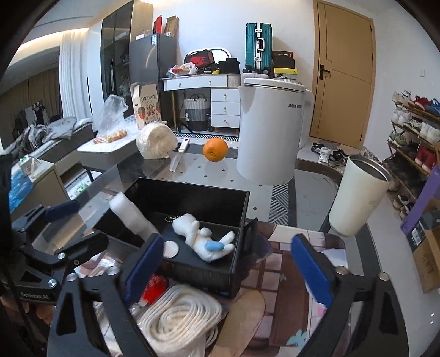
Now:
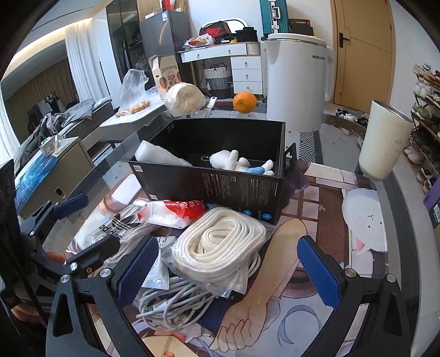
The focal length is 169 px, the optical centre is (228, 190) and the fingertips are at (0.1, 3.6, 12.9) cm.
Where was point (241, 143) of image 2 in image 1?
[206, 208]
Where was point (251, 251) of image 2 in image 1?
[206, 331]
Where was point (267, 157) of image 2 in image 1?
[231, 224]
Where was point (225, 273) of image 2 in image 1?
[182, 350]
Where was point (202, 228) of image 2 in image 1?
[161, 310]
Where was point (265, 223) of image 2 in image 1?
[222, 300]
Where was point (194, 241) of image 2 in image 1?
[154, 321]
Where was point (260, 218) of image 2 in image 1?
[218, 294]
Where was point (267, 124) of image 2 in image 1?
[231, 193]
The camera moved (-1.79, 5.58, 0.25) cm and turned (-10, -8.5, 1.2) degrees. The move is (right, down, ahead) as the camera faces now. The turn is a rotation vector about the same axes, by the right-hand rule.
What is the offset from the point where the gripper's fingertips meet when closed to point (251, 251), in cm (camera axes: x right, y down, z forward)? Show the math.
Same point in image 1: (206, 331)
Lens distortion: too large to triangulate
Depth by eye ≈ 13.1 cm
Right of the camera ≈ 1.9 cm
Down from the camera ≈ 5.0 cm
From the fingertips = (right, down, depth) − fingertips = (1.9, 5.0, 13.1) − (0.1, 3.6, 12.9) = (1.8, 1.4, 0.2) cm
Is that point where the fingertips would close? maybe
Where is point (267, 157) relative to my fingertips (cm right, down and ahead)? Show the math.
Same point in image 1: (231, 224)
Lens distortion: small
Corrected for the turn = (231, 224) rotated by (10, 8.5, -1.2) degrees = (256, 194)
Shift in y = 194 − 157 = 37 px
Pixels from centre = 194 − 190 = 4 px
Depth = (focal length × move down − pixels from centre × move ahead) / shift = (169 × 5.58 − 4 × 0.25) / 37 = (943.02 − 1) / 37 = 942.02 / 37 = 25.5 cm
Right of the camera ≈ 6.1 cm
Down from the camera ≈ -5.1 cm
From the fingertips = (right, down, depth) − fingertips = (6.1, -5.1, 25.5) − (0.1, 3.6, 12.9) = (6.0, -8.7, 12.6) cm
Is that point where the fingertips would close? no
